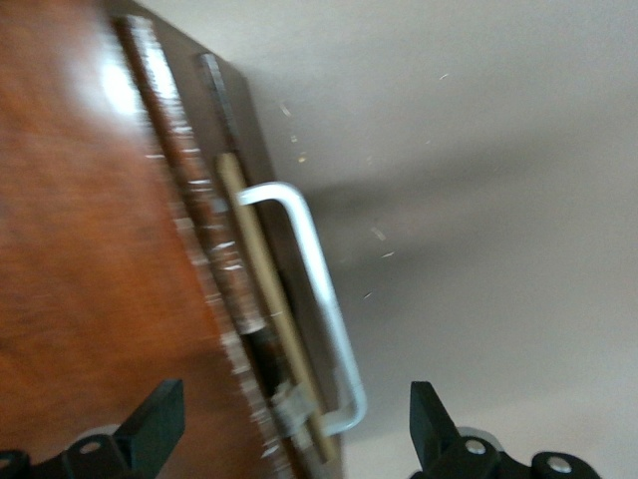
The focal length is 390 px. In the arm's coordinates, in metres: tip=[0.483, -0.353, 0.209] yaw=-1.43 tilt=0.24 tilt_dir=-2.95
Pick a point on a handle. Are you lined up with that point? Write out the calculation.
Handle: at (321, 289)
Spot straight below the gripper: (307, 233)
Offset right in the image ≈ 0.011 m
Offset up in the image ≈ 0.011 m, ignoring height (the point only appears below the landing spot because of the viewpoint)
Image right, in the arm's axes = (cos(yaw), sin(yaw)) = (cos(-1.43), sin(-1.43)) = (0.140, -0.990)
Image up, in the arm's axes = (-sin(yaw), cos(yaw)) = (0.990, 0.140)
Move = offset right × image right + offset up × image up = 0.011 × (0.140, -0.990) + 0.011 × (0.990, 0.140) = (0.012, -0.009) m
Goal = tip + move = (0.483, -0.353) + (0.012, -0.009) = (0.495, -0.362) m
Length of the move = √(0.012² + (-0.009)²) = 0.015 m
Lined up (within 0.02 m)? 0.015 < 0.02, so yes
